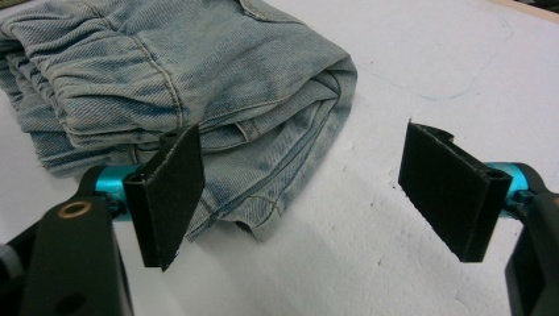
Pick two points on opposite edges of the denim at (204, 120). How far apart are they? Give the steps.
True span ≈ 18.6 cm
Endpoints: (19, 120), (344, 120)
Span in the image = 344 − 19 = 325 px
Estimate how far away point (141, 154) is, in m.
0.161
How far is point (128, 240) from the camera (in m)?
0.149
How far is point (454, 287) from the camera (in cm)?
13.8
